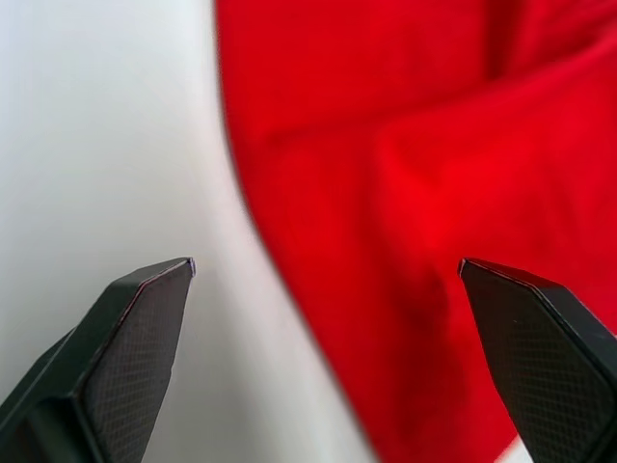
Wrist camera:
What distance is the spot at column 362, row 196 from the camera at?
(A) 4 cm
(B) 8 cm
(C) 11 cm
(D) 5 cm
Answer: (C)
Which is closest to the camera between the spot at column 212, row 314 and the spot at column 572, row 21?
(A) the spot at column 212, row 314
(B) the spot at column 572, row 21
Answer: (A)
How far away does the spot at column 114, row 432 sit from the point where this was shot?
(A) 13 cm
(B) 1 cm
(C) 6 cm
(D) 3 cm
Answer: (C)
